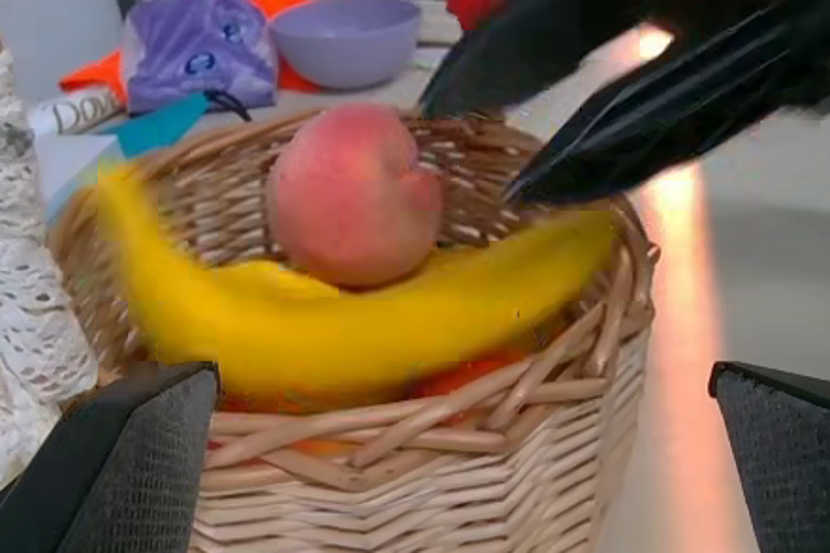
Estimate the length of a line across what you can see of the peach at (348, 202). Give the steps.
True size ≈ 6.3 cm
Opposite edges: (280, 248), (418, 157)
Apparent size = √((418 − 280)² + (248 − 157)²) = 165 px
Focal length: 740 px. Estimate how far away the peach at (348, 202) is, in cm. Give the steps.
Depth = focal length × true size ÷ apparent size = 740 × 6.3 ÷ 165 = 28.3 cm
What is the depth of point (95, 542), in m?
0.066
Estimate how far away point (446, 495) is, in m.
0.181
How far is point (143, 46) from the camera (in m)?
0.626
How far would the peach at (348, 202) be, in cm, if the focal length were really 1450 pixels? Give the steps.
Depth = focal length × true size ÷ apparent size = 1450 × 6.3 ÷ 165 = 55.4 cm
